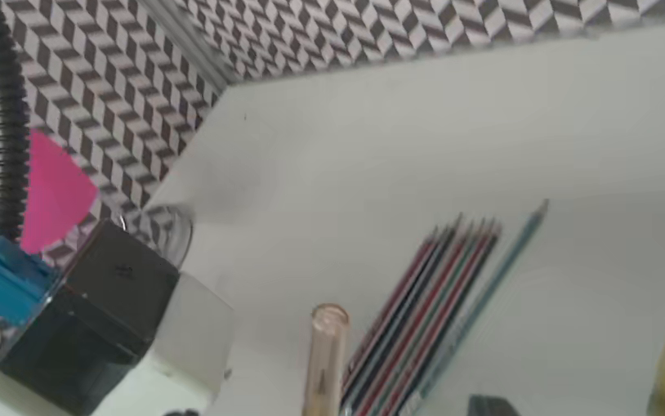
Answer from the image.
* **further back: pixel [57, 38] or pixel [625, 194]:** Pixel [57, 38].
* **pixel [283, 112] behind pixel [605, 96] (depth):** 0.26 m.
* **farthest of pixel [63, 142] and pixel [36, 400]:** Pixel [63, 142].
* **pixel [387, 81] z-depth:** 0.64 m.
